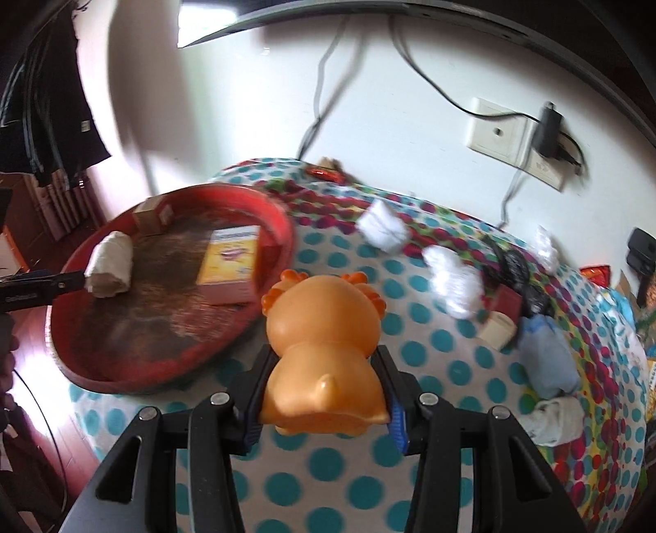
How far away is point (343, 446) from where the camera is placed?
0.478 ft

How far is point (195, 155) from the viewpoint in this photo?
565 mm

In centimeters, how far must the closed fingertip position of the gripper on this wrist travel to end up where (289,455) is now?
8.3

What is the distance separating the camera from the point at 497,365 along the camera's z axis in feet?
0.61

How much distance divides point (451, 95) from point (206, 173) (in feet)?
2.00

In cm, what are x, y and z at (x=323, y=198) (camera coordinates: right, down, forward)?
(0.0, -13.4, 38.1)

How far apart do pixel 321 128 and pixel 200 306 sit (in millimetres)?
364

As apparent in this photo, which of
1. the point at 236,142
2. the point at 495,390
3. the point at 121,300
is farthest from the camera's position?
the point at 236,142

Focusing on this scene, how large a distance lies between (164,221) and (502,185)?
1.710 feet

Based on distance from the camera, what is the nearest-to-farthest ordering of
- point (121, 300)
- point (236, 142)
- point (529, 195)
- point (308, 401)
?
point (308, 401) < point (121, 300) < point (529, 195) < point (236, 142)

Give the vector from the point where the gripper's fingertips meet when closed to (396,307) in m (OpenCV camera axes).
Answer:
(0.068, -0.014, 0.103)

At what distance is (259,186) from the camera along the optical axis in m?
0.38

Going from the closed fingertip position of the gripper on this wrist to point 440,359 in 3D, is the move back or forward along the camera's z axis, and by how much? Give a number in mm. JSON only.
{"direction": "forward", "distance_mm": 64}

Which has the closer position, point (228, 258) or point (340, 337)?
point (340, 337)

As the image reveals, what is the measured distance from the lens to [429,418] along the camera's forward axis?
66 mm

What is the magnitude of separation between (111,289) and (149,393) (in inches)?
5.78

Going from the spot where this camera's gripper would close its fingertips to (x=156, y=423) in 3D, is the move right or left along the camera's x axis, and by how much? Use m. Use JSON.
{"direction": "left", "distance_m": 0.055}

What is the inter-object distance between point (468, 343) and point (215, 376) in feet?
0.73

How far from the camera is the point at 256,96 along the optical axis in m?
0.39

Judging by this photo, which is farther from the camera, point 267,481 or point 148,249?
point 148,249

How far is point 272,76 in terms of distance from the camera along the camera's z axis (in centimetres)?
34.8

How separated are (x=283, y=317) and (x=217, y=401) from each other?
1.84 inches

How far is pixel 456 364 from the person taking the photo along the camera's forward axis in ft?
0.62

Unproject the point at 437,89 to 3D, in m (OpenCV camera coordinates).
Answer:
(0.169, -0.287, 0.260)

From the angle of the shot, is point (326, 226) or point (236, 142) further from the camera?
point (236, 142)

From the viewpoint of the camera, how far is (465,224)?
0.35 metres

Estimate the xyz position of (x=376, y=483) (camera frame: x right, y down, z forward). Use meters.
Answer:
(0.035, 0.132, 0.126)
